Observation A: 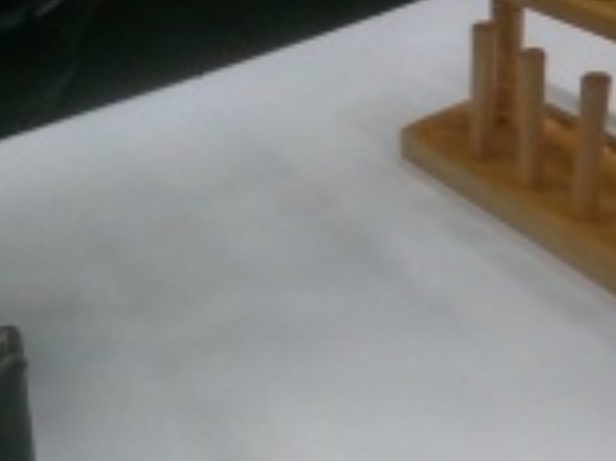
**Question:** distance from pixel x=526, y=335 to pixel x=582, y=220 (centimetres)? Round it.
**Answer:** Just about 6 centimeters.

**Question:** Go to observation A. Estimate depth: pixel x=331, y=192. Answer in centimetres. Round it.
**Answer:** The camera is 40 centimeters from pixel x=331, y=192.

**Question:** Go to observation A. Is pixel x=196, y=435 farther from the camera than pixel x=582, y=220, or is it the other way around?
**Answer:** I'd go with pixel x=582, y=220.

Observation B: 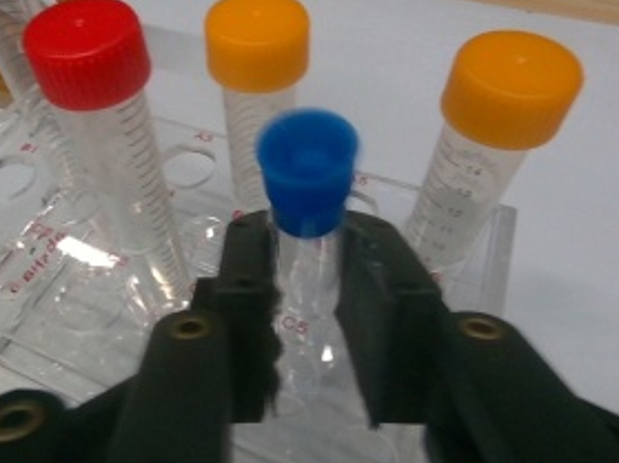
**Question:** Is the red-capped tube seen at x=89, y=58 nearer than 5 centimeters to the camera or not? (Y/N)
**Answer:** N

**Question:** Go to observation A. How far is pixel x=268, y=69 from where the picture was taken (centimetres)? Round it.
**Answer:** It's roughly 51 centimeters from the lens.

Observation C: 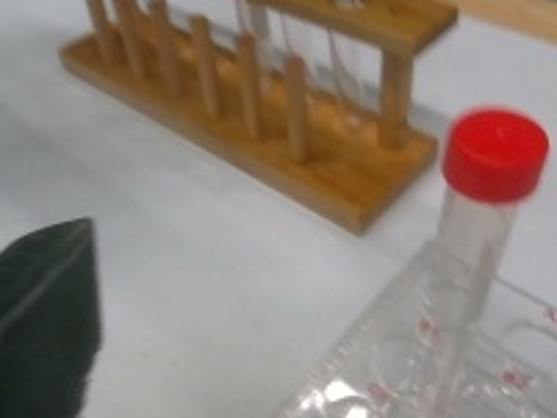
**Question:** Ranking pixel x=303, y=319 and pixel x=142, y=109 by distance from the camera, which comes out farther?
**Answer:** It's pixel x=142, y=109.

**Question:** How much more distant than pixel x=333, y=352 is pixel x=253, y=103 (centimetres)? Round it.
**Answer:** I'd say 14 centimeters.

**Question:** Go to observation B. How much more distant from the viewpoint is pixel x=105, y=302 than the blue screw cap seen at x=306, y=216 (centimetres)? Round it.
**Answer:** By about 4 centimeters.

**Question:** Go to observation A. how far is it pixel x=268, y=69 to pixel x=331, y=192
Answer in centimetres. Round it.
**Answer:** Just about 14 centimeters.

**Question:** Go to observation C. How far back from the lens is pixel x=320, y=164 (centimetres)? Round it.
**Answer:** 30 centimeters or so.

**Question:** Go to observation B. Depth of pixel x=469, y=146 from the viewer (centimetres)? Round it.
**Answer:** Roughly 9 centimeters.

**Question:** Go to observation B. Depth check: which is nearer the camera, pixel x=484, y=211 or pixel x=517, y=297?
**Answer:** That's pixel x=484, y=211.

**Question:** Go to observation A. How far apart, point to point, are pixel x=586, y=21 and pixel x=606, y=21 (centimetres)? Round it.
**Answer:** approx 1 centimeter

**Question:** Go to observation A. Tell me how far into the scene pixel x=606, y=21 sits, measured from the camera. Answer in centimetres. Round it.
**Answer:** It's 32 centimeters away.

